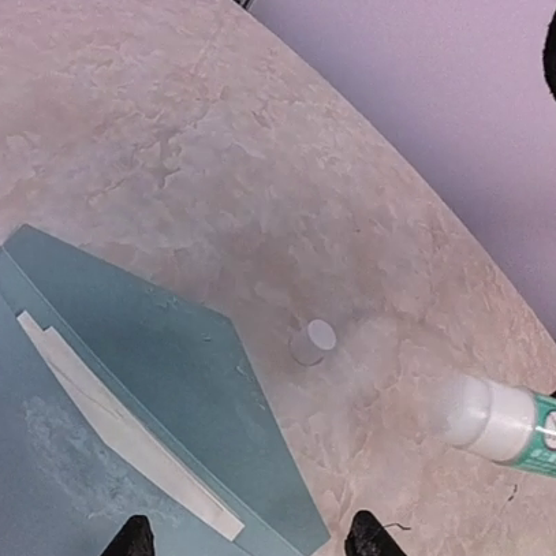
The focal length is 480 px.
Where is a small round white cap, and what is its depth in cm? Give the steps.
Position in the image: (314, 340)
Edges: (296, 358), (329, 325)
Size in pixels = sqrt((329 - 296)^2 + (358 - 325)^2) = 47 px
Actual size ≈ 2.8 cm
Depth = focal length * actual size / size in pixels = 480 * 2.8 / 47 = 28.6 cm
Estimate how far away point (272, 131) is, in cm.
40.7
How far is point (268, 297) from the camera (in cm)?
29.6
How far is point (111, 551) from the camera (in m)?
0.077
